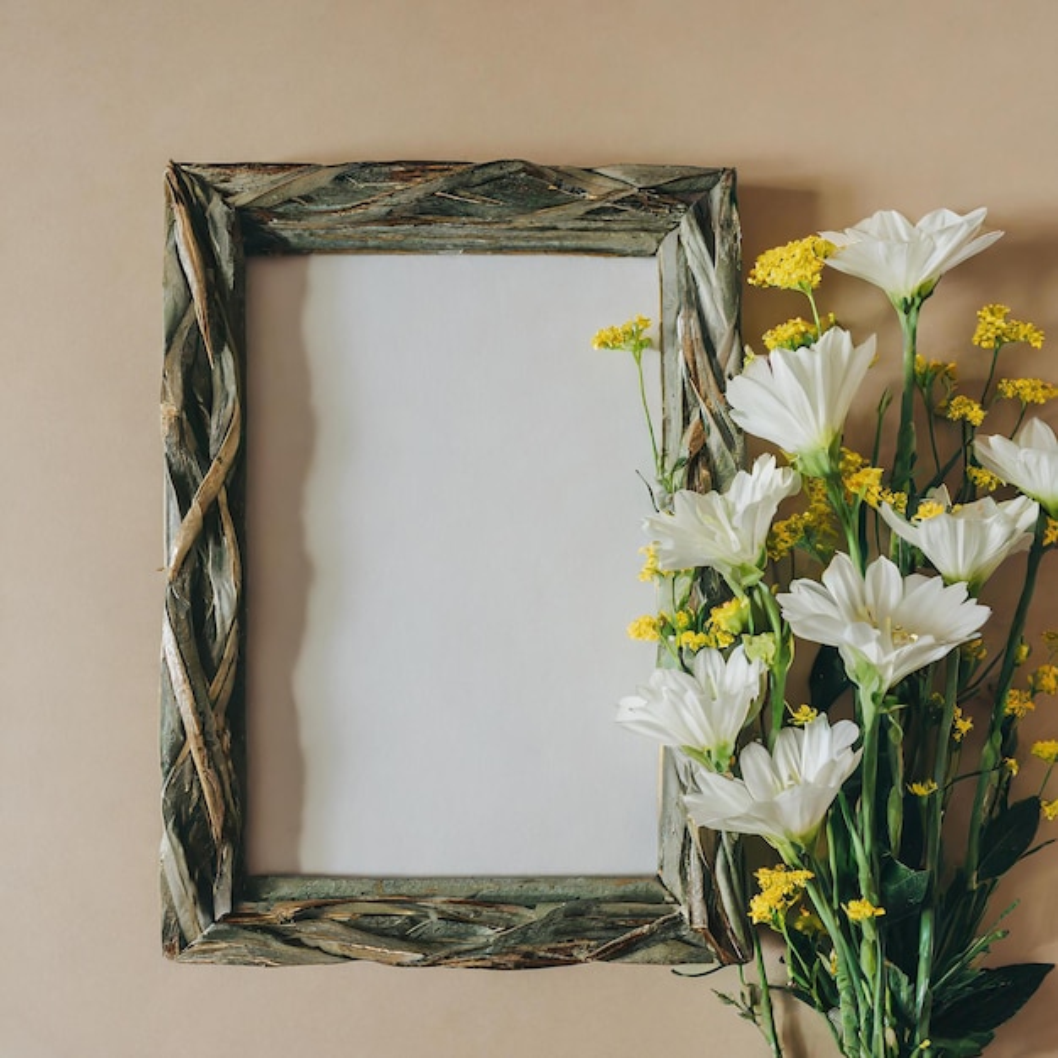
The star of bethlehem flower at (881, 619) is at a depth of 40.0 cm.
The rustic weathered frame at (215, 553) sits 45.2 cm from the camera.
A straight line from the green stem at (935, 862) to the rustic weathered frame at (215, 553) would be 23.3 cm long.
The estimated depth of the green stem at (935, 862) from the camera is 42.5 cm.
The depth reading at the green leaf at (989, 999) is 44.4 cm.
